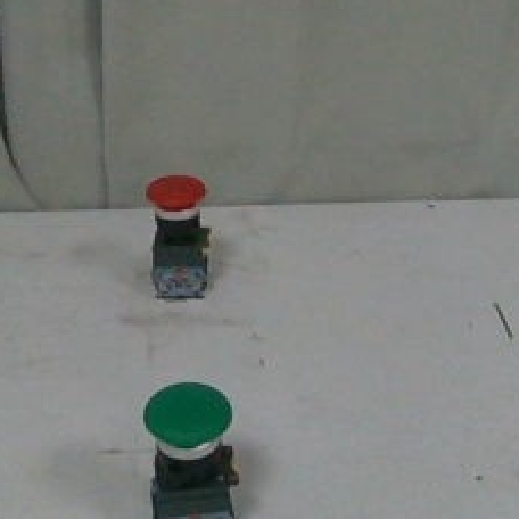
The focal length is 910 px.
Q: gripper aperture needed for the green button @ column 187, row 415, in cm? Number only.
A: 3.8
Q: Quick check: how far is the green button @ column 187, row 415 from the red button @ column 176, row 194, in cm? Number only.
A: 20.5
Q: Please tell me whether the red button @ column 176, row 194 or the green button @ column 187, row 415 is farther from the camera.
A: red button
